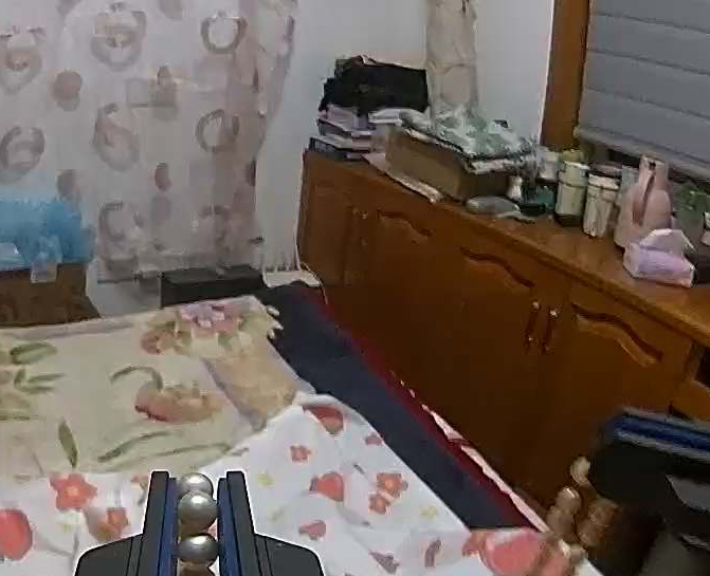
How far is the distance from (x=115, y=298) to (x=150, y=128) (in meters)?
0.593

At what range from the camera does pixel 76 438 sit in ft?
3.238

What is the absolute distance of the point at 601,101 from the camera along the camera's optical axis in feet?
6.180

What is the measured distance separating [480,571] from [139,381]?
0.867 m

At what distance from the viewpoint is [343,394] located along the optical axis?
1.217 meters

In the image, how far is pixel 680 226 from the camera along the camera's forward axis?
155.7 cm

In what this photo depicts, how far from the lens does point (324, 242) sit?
2.338 metres

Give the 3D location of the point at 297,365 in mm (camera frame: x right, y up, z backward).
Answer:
(-115, -157, -1314)

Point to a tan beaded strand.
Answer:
(549, 574)

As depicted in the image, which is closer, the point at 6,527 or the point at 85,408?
the point at 6,527

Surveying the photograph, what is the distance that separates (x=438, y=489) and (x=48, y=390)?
712 mm

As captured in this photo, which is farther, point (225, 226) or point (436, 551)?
point (225, 226)

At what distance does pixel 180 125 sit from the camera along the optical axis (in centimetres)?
203.0

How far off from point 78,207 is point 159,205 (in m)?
0.269

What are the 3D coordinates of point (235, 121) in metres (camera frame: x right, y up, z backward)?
(-0.385, 0.565, -2.116)

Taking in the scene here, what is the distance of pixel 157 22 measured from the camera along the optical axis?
1.872m

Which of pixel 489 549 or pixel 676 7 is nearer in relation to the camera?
pixel 489 549

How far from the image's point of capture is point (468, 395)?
1.804 m
